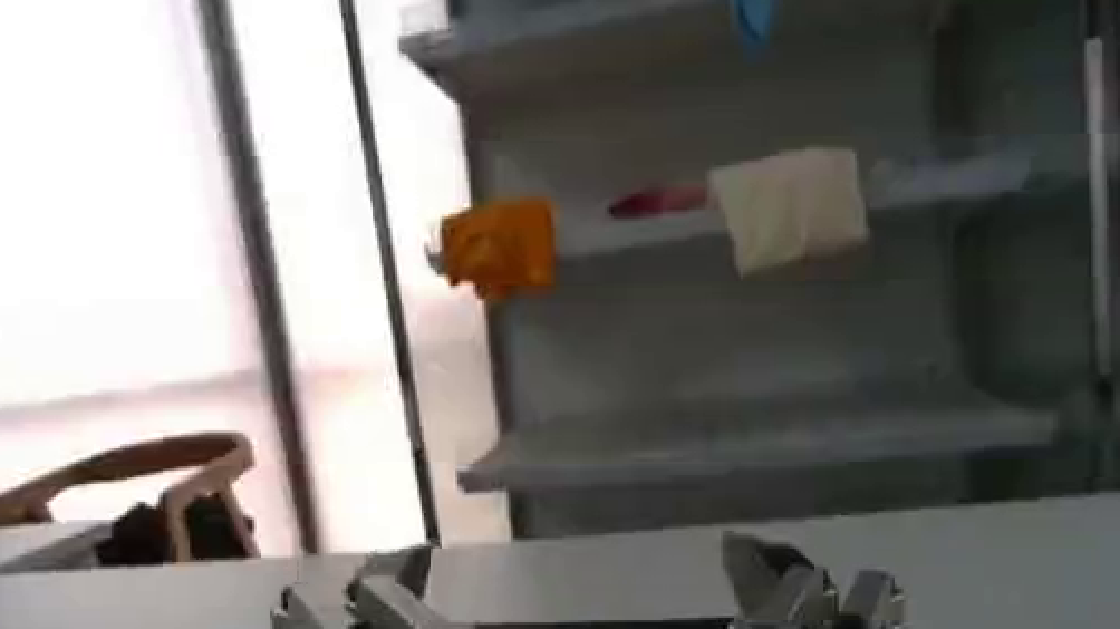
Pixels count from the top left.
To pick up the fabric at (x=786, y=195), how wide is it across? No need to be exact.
19 cm
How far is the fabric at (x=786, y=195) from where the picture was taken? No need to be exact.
106 cm
